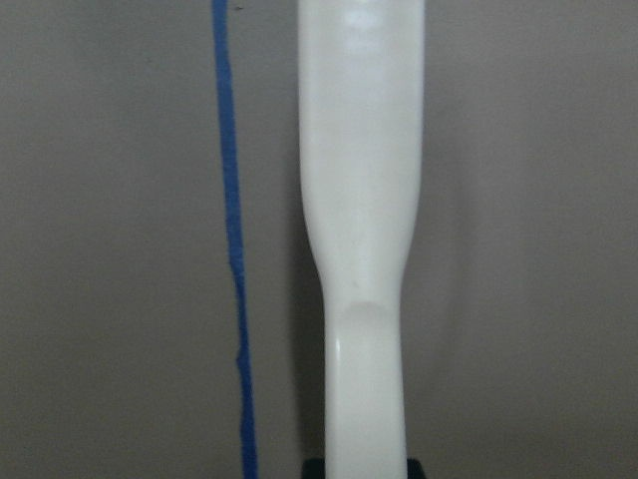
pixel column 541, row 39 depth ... 28.6 centimetres
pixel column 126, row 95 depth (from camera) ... 28.9 centimetres
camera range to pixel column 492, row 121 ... 29.0 centimetres
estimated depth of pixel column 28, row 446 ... 30.6 centimetres
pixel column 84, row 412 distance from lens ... 30.5 centimetres
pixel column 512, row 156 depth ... 29.2 centimetres
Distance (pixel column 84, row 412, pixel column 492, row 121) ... 32.6 centimetres
